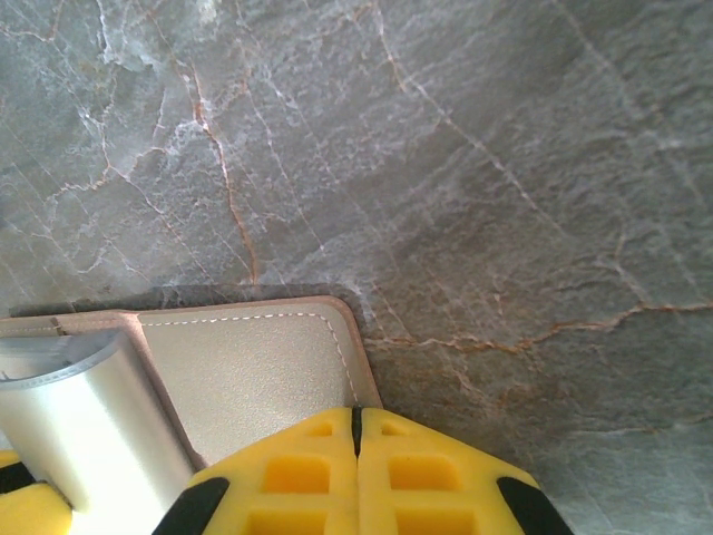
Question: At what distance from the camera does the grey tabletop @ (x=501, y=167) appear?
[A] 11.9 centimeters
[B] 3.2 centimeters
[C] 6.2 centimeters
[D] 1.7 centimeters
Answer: C

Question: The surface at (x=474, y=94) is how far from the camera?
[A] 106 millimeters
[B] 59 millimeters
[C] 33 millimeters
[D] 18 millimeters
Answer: B

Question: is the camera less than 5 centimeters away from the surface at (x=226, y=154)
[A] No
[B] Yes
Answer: A

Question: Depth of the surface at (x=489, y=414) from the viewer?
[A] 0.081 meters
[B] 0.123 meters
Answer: A

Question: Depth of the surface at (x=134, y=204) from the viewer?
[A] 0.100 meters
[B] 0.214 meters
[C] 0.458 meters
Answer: A

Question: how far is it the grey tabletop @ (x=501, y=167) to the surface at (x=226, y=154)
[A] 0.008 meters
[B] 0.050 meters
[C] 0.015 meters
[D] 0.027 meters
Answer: B

